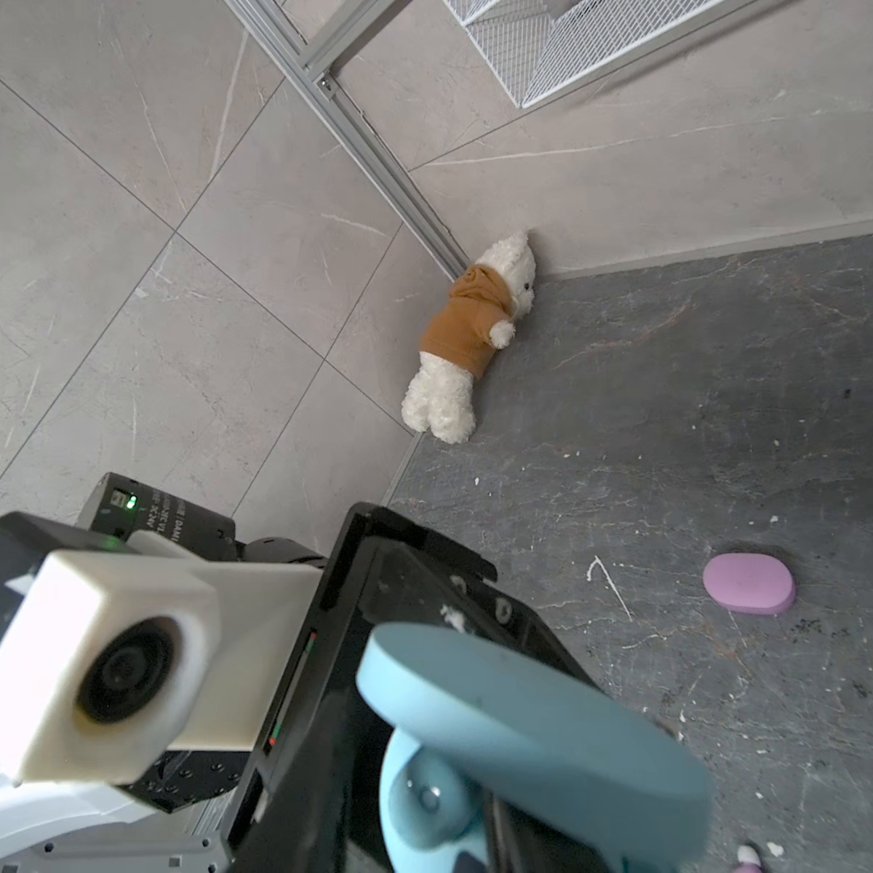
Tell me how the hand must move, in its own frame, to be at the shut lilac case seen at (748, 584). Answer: You'd move 9.9 in right, 6.9 in down and 9.1 in forward.
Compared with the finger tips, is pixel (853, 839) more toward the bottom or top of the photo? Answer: Pixel (853, 839) is closer to the bottom edge than the finger tips.
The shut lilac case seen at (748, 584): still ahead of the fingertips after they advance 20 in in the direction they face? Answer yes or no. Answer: No.
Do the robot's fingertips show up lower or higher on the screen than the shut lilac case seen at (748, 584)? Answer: In the 2D image, the robot's fingertips appear lower than the shut lilac case seen at (748, 584).
